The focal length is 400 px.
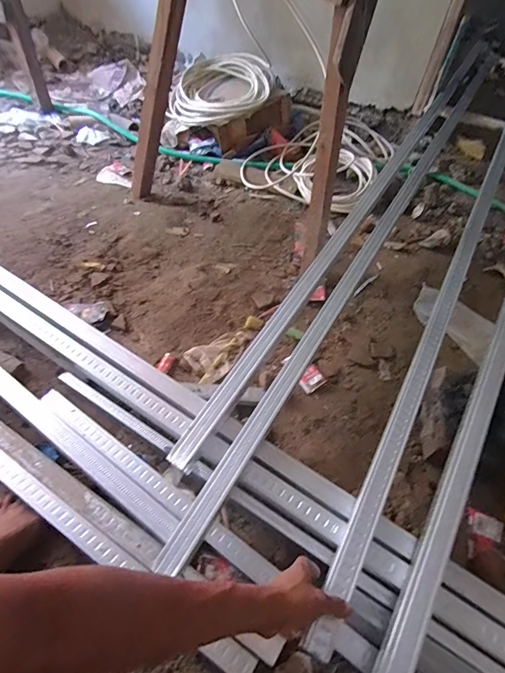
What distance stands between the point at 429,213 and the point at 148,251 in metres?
0.927

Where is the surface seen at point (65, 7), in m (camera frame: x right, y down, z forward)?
(-0.966, -1.698, 2.054)

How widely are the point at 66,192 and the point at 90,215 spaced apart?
0.142m

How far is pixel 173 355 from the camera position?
0.889 meters

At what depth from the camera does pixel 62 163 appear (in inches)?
54.69

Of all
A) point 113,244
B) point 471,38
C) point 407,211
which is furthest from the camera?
point 471,38

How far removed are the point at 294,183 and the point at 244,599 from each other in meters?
1.261

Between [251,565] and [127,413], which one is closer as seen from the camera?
[251,565]

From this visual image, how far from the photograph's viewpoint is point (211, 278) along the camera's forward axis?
1.072 m

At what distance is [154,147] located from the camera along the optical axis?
119.4 centimetres

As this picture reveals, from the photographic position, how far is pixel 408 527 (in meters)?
0.679

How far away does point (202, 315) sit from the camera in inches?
38.99

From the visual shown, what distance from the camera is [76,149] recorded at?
4.752 feet

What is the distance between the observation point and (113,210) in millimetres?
1232

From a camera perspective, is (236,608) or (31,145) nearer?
(236,608)

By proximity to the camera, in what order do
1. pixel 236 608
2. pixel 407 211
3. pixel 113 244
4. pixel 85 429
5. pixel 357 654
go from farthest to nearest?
pixel 407 211, pixel 113 244, pixel 85 429, pixel 357 654, pixel 236 608

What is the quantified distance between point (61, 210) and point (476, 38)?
1.672 m

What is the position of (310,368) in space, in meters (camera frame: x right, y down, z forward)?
(0.134, 0.074, 0.911)

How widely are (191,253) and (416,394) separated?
708 mm

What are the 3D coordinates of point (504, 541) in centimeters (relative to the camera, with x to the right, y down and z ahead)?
(42.7, 34.8, 67.6)

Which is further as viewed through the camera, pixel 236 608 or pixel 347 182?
pixel 347 182

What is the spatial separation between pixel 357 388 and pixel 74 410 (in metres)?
0.587

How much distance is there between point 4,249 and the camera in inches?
40.80
